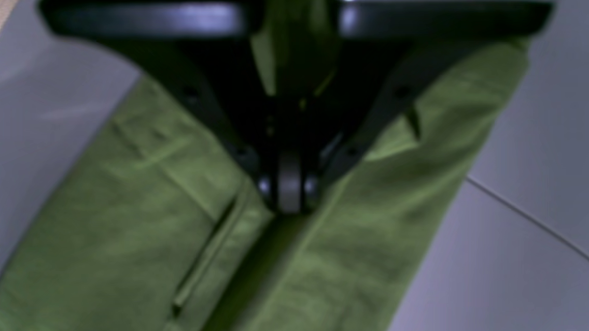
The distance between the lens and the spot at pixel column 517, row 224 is 4.9 in.
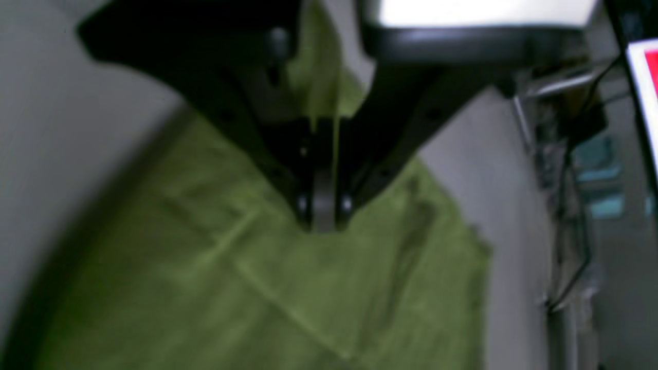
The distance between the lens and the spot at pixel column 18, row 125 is 2.3 in.
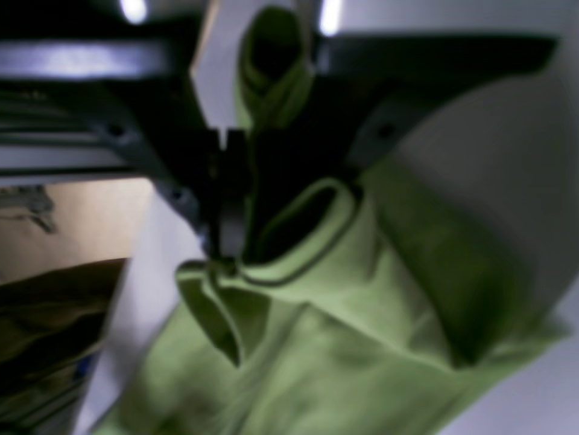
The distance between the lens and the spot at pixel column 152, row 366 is 11.1 in.
